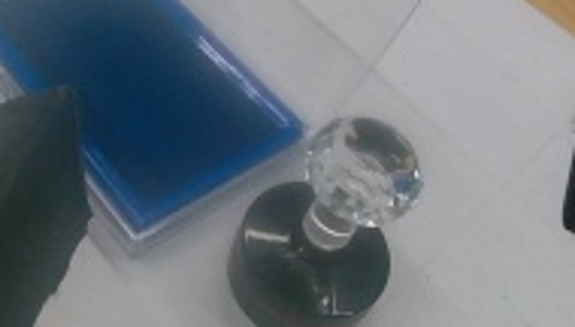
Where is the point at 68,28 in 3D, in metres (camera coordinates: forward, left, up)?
(0.264, 0.090, 0.055)

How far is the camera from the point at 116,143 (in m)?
0.236

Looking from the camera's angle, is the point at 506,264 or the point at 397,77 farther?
the point at 397,77

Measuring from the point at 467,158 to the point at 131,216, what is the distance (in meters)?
0.163

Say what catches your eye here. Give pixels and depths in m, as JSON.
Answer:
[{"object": "round stamp", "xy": [319, 234], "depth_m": 0.212}]

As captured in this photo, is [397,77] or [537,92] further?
[537,92]

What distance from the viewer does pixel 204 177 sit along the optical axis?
0.238 meters

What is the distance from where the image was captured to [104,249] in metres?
0.226

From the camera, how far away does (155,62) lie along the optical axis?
267 millimetres

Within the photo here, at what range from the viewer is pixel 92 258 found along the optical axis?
0.730ft

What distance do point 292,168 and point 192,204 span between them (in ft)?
0.181

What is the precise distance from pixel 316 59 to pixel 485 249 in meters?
0.106

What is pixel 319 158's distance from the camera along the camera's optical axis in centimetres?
19.0

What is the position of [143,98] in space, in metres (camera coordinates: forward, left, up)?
(0.253, 0.056, 0.026)

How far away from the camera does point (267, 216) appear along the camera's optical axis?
22.4 centimetres

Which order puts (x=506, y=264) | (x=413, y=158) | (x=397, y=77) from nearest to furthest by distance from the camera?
(x=413, y=158) < (x=506, y=264) < (x=397, y=77)

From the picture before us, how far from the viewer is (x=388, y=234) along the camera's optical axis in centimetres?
26.7

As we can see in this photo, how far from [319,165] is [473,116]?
16.5 centimetres
